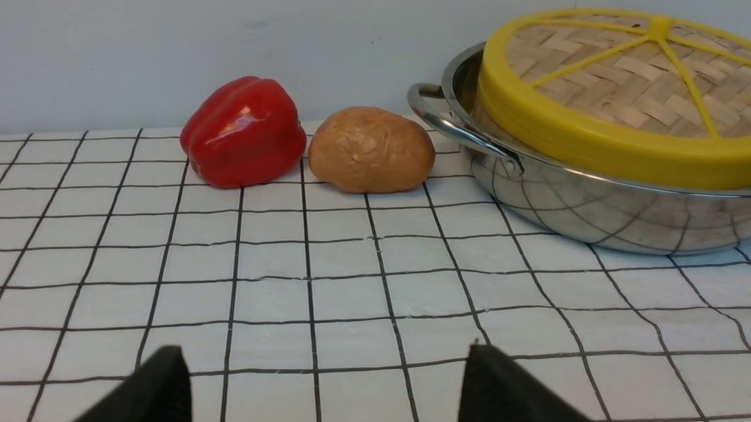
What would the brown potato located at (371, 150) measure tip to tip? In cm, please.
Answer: about 9.2cm
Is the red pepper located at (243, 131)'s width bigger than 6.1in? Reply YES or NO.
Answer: NO
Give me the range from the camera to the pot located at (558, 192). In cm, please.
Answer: about 39.9cm
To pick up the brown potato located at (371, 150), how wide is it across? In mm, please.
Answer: about 62mm
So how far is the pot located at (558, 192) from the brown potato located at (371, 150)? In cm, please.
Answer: about 12.5cm
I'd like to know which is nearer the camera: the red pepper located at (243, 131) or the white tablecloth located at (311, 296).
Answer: the white tablecloth
